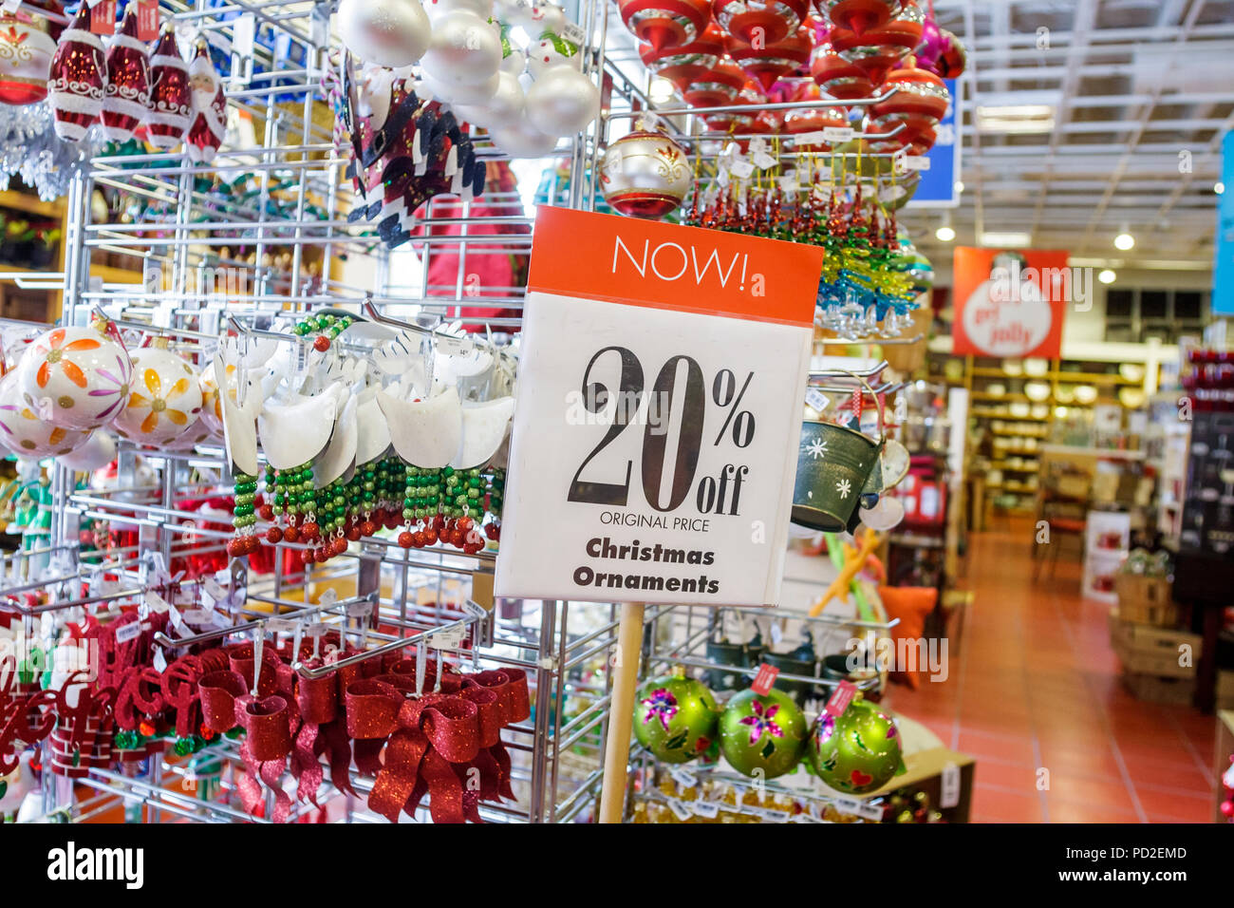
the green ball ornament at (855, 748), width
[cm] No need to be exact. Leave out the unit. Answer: 7
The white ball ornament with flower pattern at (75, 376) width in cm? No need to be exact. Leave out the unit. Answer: 8
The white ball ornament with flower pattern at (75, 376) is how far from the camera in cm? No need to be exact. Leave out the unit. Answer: 86
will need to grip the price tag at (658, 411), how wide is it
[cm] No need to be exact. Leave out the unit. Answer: 24
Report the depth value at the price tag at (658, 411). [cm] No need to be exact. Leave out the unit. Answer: 77
